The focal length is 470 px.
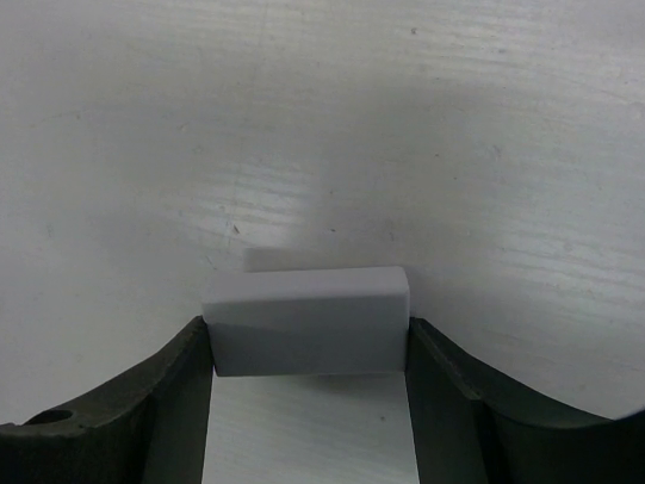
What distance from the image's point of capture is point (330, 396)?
0.528 feet

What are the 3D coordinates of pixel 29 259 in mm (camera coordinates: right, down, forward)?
(-111, 7, 175)

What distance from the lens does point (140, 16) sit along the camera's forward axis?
0.458 ft

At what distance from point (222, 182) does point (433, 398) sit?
0.089 m

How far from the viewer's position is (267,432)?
0.171 metres

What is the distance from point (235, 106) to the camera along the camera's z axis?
14.1 centimetres

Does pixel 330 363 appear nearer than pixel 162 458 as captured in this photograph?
No

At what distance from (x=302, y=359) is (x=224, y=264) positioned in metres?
0.042

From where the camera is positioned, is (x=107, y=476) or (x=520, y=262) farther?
(x=520, y=262)

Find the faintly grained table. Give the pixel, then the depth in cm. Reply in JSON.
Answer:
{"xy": [310, 115], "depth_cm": 13.6}

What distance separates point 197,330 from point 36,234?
0.284ft

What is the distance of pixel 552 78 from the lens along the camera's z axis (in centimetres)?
12.0

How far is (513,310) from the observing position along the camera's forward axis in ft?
0.455

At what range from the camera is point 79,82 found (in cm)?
15.0

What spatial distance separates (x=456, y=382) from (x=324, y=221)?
6.7 cm

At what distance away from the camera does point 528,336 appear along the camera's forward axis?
14.0 cm

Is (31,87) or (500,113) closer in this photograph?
(500,113)

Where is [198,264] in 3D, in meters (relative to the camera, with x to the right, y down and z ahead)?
(-0.042, 0.008, 0.159)
